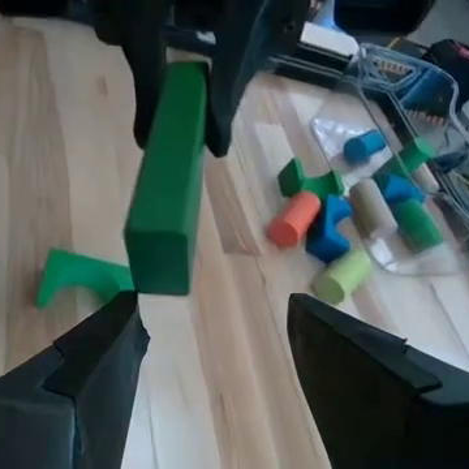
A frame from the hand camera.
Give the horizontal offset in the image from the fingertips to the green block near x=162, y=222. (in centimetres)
left by 1.4
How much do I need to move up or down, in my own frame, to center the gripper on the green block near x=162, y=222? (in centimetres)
up by 2.8
